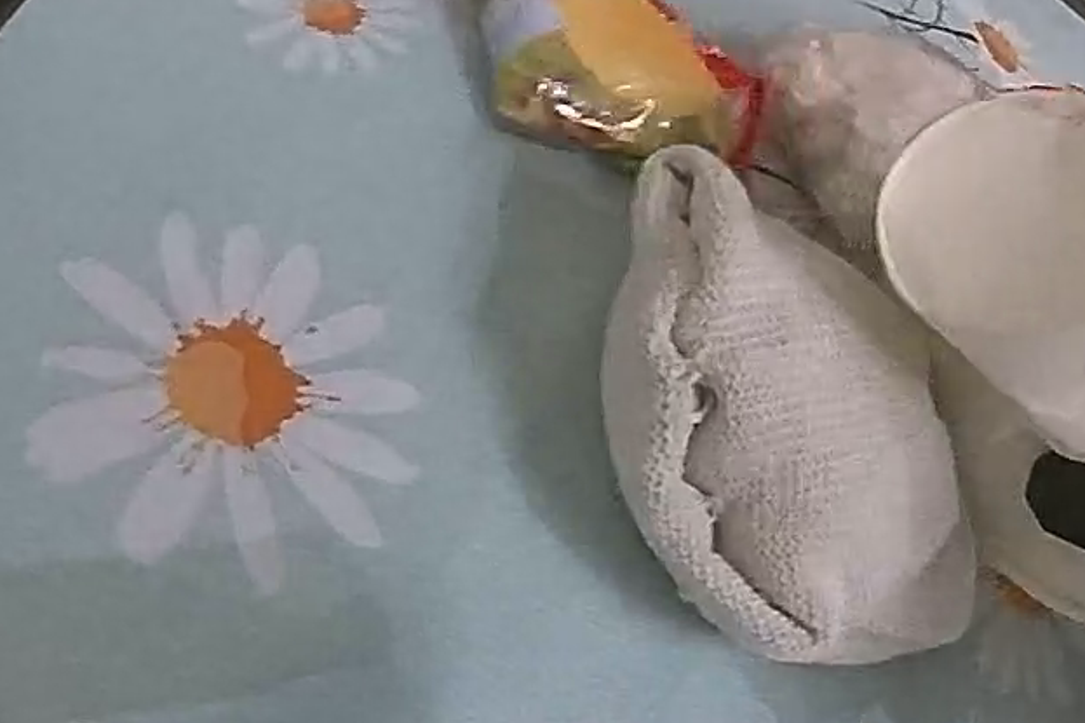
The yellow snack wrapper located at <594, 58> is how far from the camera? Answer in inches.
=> Approximately 8.2 inches.
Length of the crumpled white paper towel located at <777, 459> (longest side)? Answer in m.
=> My estimate is 0.090 metres.
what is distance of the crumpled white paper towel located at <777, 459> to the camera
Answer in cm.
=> Its depth is about 16.4 centimetres.
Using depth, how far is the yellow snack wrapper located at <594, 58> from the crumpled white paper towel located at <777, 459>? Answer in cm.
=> My estimate is 9.6 centimetres.
